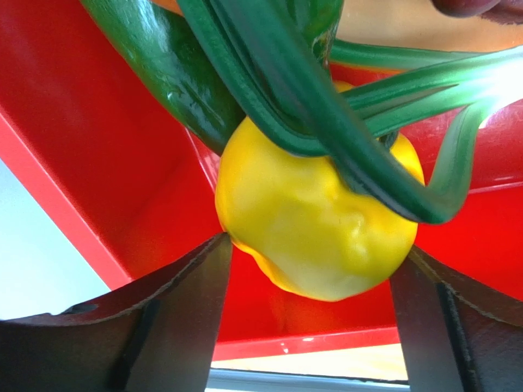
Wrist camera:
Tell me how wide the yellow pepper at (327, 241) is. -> That'd be about 64 mm.
